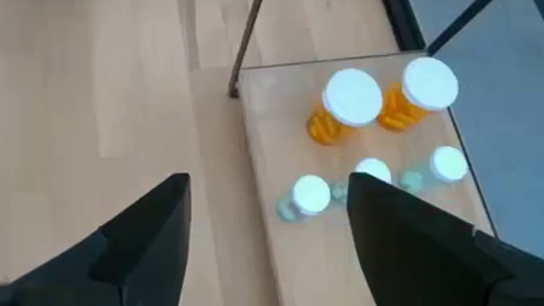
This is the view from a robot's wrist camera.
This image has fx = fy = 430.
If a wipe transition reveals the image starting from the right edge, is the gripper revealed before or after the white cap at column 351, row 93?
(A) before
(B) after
(B) after
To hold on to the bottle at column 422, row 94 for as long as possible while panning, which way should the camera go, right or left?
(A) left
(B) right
(B) right
